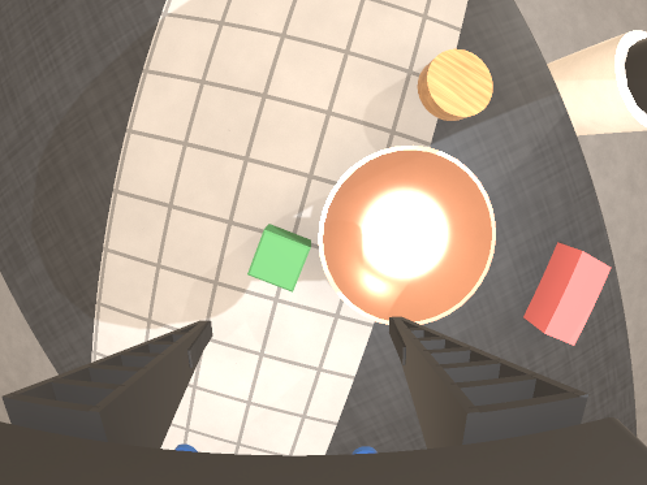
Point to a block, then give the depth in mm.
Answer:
(280,258), 265 mm

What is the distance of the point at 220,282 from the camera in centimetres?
30.1

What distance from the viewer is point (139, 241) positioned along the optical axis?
0.963 feet

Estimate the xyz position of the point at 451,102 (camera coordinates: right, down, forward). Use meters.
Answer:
(0.085, -0.094, 0.255)

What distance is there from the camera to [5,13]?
0.835 feet

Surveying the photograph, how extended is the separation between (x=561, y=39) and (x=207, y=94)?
3.793 ft

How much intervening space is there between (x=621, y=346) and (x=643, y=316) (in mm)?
1172

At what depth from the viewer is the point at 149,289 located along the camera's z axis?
0.300 meters

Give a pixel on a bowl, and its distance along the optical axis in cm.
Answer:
(406,234), 29.3 cm

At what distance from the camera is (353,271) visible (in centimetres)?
28.8

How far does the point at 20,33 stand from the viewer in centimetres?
25.9

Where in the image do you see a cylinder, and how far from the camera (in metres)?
(454, 85), 0.253 metres

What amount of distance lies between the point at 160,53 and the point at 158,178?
3.76 inches

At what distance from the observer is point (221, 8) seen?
0.869 ft

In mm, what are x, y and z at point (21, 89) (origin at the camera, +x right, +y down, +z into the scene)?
(-256, -134, 269)

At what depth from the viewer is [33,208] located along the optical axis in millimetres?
287

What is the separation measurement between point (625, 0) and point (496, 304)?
1.368m
